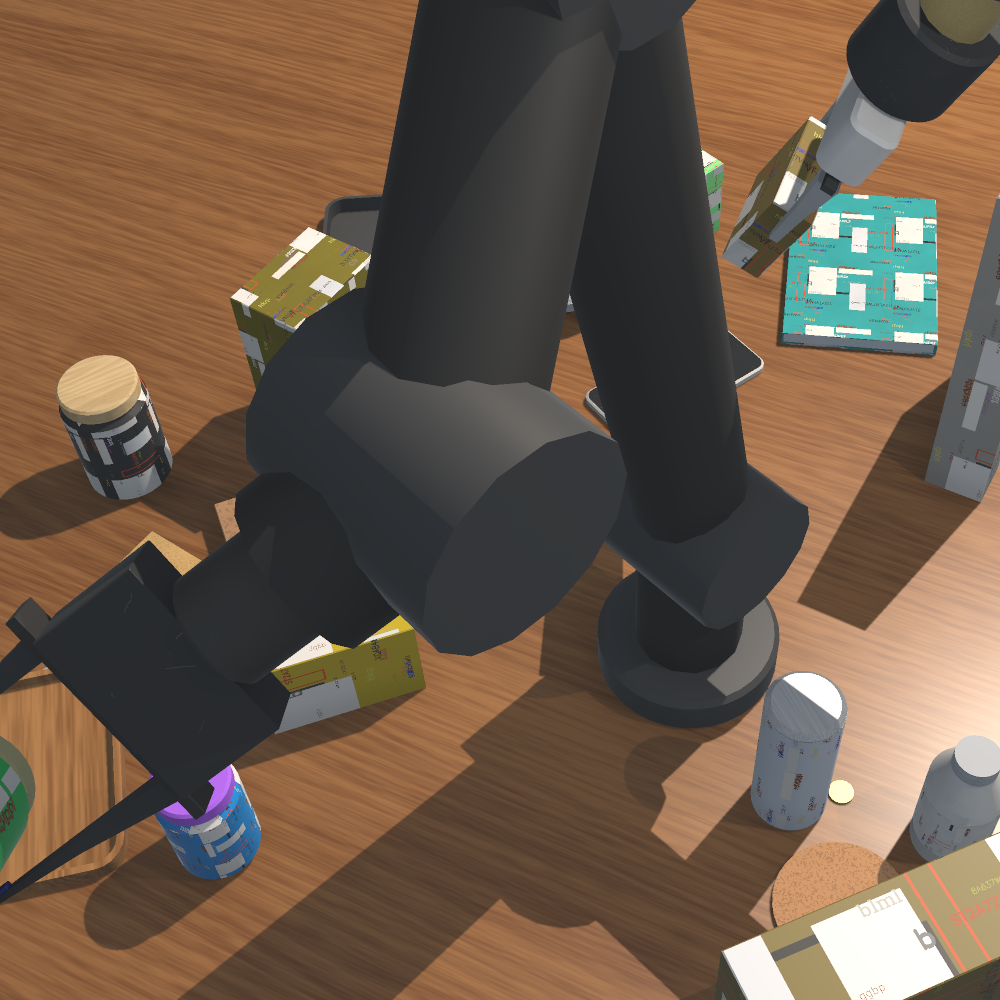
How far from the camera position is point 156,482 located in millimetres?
1244

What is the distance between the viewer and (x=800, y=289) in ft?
4.386

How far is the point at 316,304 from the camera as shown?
1133 millimetres

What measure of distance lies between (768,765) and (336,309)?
0.532 m

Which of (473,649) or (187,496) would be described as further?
(187,496)

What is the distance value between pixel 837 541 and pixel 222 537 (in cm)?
51.0

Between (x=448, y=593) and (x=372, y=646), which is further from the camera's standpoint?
(x=372, y=646)

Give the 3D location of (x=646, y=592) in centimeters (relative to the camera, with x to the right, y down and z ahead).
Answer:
(10.3, 6.5, 101.6)

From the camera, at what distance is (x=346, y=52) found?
1.646 meters

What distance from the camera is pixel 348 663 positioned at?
3.457 feet

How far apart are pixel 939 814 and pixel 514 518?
0.545 meters

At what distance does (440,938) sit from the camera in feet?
3.233

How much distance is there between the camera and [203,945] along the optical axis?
0.994 meters

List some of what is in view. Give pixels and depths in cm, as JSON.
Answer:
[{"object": "coin", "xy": [841, 792], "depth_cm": 103.1}, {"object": "jar", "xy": [113, 427], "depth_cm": 117.5}]

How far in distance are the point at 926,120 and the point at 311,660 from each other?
1.794 feet

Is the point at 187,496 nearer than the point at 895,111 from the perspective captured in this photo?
No

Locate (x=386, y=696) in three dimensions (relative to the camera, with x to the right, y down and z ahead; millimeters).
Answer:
(-87, 150, 1102)

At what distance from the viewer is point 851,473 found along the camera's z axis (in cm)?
121.5
